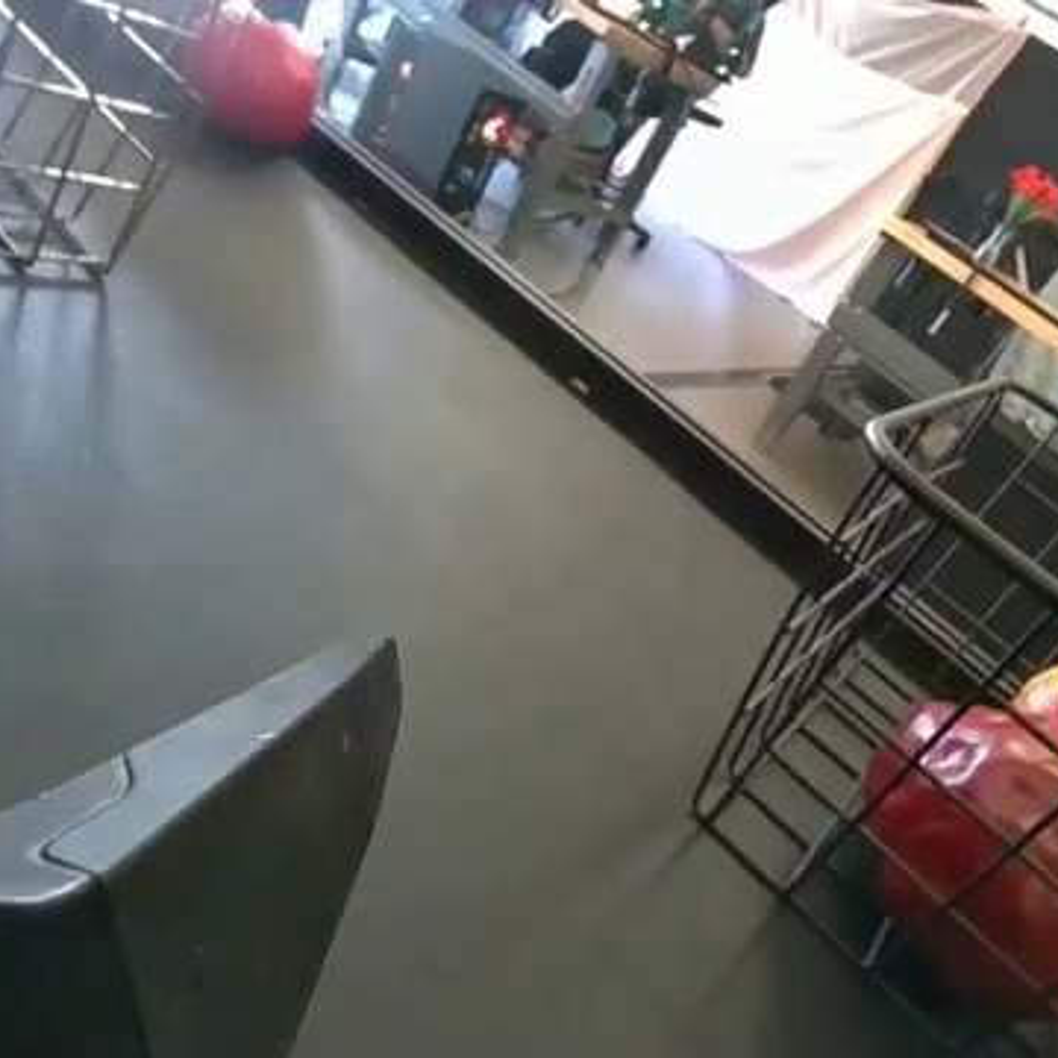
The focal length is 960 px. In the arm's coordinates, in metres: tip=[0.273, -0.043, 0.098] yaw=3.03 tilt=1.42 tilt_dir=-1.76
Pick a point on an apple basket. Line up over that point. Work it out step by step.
Apple basket: pixel (930, 671)
Where the gripper would land: below the image
Offset right in the image ≈ 0.189 m
Offset up in the image ≈ 0.248 m
Image right, in the arm's axes = (cos(yaw), sin(yaw)) = (cos(3.03), sin(3.03)) = (-0.994, 0.111)
Image up, in the arm's axes = (-sin(yaw), cos(yaw)) = (-0.111, -0.994)
Move = offset right * image right + offset up * image up = 0.189 * (-0.994, 0.111) + 0.248 * (-0.111, -0.994) = (-0.215, -0.226) m
New position = tip + move = (0.273, -0.043) + (-0.215, -0.226) = (0.058, -0.269) m
Length of the move = sqrt((-0.215)^2 + (-0.226)^2) = 0.312 m
Lined up before moving (within 0.02 m)? 0.312 >= 0.02, so no
